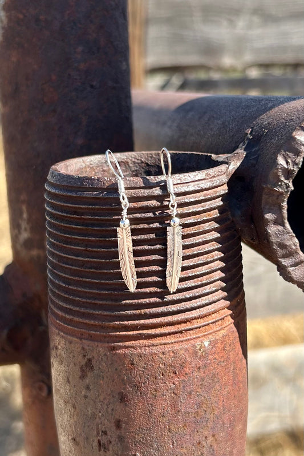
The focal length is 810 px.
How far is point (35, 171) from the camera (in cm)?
32.4
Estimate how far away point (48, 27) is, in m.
0.31
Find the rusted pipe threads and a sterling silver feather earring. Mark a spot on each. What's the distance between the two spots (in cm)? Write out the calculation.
Rusted pipe threads: pixel (148, 216), depth ≈ 24.0 cm
Sterling silver feather earring: pixel (171, 230), depth ≈ 23.8 cm
Offset in the image plane ≈ 0.8 cm
Depth offset = 24.0 - 23.8 = 0.2 cm
Total distance = √(offset in the image plane² + depth offset²) = √(0.8² + 0.2²) = 0.8 cm
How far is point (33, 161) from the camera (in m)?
0.32
